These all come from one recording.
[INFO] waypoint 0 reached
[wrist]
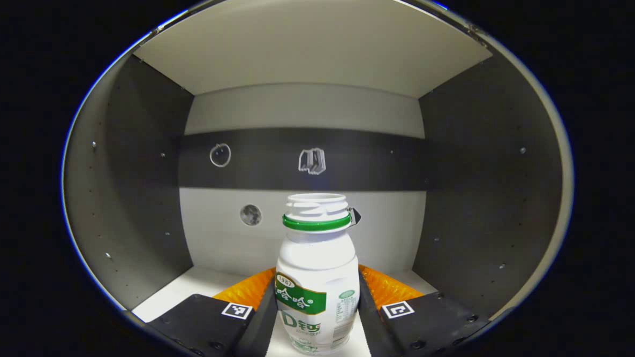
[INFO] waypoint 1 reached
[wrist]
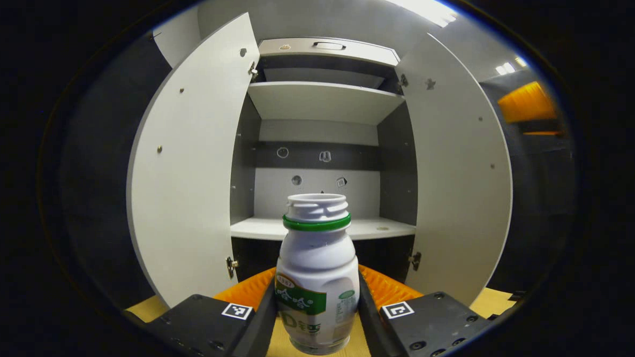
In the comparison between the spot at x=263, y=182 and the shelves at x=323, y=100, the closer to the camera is the shelves at x=323, y=100.
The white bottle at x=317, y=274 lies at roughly 7.8 cm from the camera.
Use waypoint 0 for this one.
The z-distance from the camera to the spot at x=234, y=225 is 27.8 cm.
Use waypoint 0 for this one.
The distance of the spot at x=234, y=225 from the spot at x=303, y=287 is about 25.1 cm.
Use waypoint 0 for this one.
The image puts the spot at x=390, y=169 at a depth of 29.5 cm.
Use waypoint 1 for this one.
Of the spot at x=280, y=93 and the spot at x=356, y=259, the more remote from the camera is the spot at x=280, y=93.
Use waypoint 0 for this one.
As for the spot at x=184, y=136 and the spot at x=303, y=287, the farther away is the spot at x=184, y=136.
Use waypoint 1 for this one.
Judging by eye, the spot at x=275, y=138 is 67.2 cm from the camera.
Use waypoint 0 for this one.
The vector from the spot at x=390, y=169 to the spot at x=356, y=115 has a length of 13.1 cm.
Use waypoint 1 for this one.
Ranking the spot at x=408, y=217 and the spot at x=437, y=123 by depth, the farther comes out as the spot at x=408, y=217.
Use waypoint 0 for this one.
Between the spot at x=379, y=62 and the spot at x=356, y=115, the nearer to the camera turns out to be the spot at x=379, y=62.
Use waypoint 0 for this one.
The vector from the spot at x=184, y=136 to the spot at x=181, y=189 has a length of 12.7 cm.
